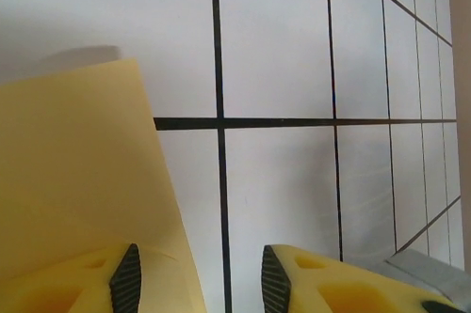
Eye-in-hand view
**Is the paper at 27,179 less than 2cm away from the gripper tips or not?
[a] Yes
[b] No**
b

